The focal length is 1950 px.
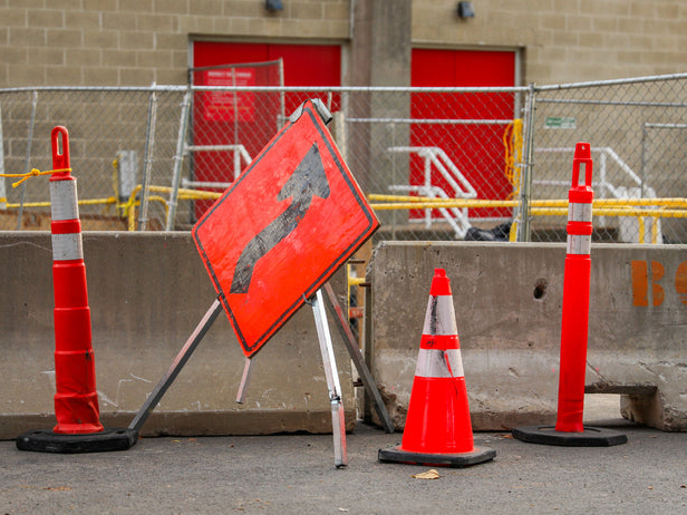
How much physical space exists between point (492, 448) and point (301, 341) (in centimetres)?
154

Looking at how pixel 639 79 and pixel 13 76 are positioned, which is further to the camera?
pixel 13 76

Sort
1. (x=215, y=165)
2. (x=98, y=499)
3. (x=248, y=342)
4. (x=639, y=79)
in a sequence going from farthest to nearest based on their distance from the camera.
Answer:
1. (x=215, y=165)
2. (x=639, y=79)
3. (x=248, y=342)
4. (x=98, y=499)

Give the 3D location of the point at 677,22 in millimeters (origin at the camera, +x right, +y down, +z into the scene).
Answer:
(5844, -4108, 34195)

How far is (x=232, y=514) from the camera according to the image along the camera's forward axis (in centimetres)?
778

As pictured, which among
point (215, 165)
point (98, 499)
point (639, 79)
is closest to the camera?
point (98, 499)

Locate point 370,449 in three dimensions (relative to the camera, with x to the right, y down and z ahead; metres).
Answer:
(0.14, 1.01, 10.26)

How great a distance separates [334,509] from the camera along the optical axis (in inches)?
313

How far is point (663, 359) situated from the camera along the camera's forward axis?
11725 mm

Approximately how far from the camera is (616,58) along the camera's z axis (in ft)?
111

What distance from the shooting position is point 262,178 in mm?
10307

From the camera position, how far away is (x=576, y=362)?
34.9ft

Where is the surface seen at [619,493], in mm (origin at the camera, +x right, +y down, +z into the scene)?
(1205, 1030, 8534)

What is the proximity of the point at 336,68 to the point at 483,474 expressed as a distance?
74.5ft

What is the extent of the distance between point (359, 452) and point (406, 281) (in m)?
1.66

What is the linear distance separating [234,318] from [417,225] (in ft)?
55.8

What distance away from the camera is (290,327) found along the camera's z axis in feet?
37.3

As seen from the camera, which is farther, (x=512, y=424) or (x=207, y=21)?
(x=207, y=21)

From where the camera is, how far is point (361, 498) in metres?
8.28

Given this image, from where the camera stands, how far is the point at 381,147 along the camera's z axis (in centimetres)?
2944

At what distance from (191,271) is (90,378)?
1309 mm

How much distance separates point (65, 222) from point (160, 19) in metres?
20.0

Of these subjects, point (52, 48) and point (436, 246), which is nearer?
point (436, 246)
